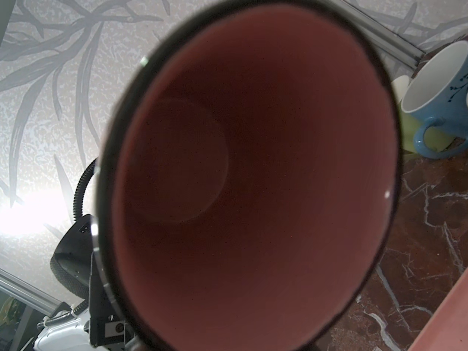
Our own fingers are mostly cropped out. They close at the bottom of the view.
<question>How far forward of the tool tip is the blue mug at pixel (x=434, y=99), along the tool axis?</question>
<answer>24.3 centimetres</answer>
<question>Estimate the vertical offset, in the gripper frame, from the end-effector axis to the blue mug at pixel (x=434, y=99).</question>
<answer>5.7 centimetres up</answer>
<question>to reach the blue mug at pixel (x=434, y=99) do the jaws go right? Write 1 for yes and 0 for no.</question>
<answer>1</answer>
